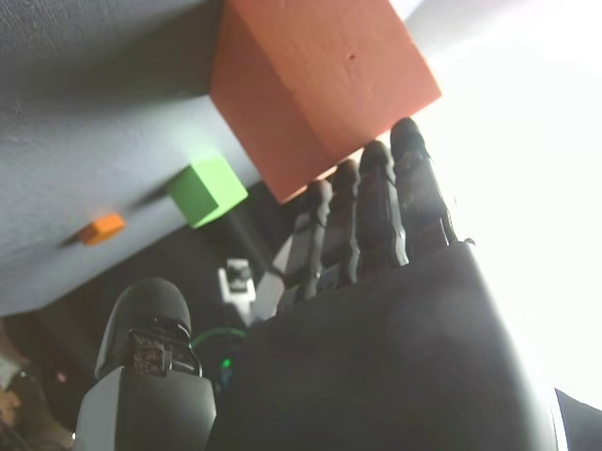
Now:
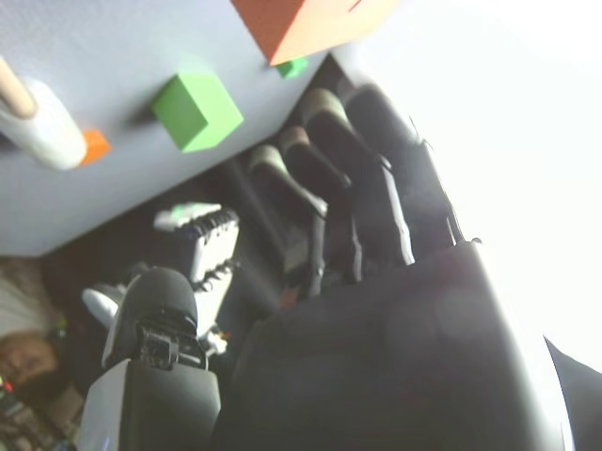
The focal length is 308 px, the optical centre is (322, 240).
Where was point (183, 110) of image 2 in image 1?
[195, 193]
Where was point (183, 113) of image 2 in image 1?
[195, 195]
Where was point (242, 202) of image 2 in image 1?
[236, 245]
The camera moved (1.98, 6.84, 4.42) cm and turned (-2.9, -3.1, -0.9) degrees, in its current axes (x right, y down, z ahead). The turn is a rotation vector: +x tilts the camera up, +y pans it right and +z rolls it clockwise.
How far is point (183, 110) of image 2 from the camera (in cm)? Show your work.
In image 1: (195, 193)
Lens distortion: small
Without the rotation = (195, 193) rotated by (2.9, 3.1, 0.9) degrees = (214, 176)
Shift in y = 176 - 110 = 66 px
Pixels from centre = 176 - 240 = -64 px
Depth = (focal length × move down - pixels from centre × move ahead) / shift = (308 × 6.84 - (-64) × 4.42) / 66 = (2106.72 - (-282.88)) / 66 = 2389.6 / 66 = 36.2 cm
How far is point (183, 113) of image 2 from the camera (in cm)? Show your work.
In image 1: (195, 195)
Lens distortion: small
Without the rotation = (195, 195) rotated by (2.9, 3.1, 0.9) degrees = (214, 178)
Shift in y = 178 - 113 = 65 px
Pixels from centre = 178 - 240 = -62 px
Depth = (focal length × move down - pixels from centre × move ahead) / shift = (308 × 6.84 - (-62) × 4.42) / 65 = (2106.72 - (-274.04)) / 65 = 2380.76 / 65 = 36.6 cm
